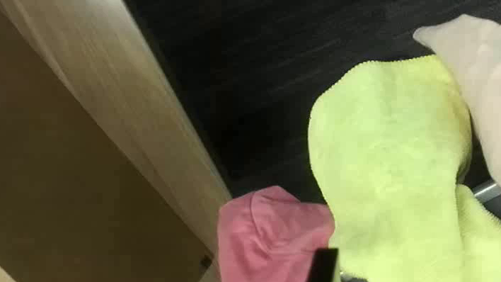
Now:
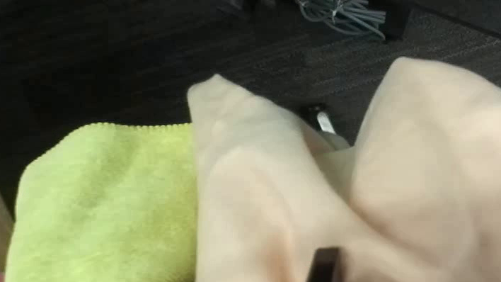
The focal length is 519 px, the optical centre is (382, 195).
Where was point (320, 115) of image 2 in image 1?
hidden
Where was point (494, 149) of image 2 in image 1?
out of view
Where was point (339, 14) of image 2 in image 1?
out of view
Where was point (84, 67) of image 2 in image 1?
[189, 45]
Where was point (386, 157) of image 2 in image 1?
out of view
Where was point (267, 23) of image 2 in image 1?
out of view
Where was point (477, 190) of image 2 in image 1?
out of view
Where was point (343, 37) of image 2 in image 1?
out of view
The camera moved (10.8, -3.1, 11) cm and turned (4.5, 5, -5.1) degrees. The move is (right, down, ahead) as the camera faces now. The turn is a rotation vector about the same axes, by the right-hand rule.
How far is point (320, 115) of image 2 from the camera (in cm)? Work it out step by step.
Same point in image 1: hidden, so can't triangulate
Depth by eye ≈ 117.9 cm
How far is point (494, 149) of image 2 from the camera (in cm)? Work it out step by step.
Same point in image 1: out of view, so can't triangulate
Depth by eye ≈ 19.3 cm
